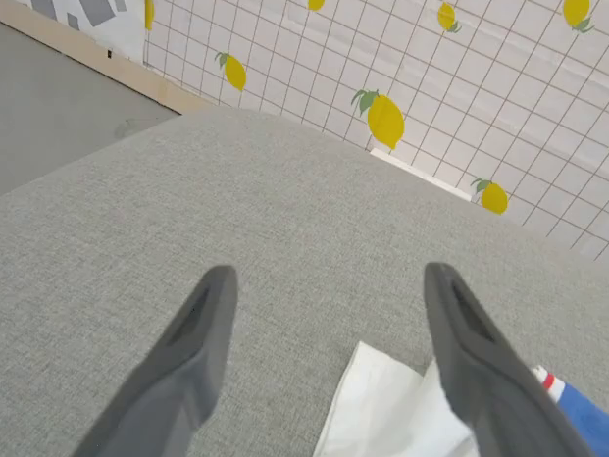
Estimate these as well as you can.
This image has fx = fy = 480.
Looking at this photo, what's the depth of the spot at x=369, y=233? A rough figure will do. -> About 33 cm
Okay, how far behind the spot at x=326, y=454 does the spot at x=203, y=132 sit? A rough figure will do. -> About 21 cm
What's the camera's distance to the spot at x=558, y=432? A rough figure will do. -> About 6 cm
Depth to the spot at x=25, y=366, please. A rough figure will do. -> About 20 cm
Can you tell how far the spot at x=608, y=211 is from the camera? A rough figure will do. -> About 84 cm
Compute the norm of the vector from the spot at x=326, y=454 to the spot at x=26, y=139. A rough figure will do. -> About 96 cm
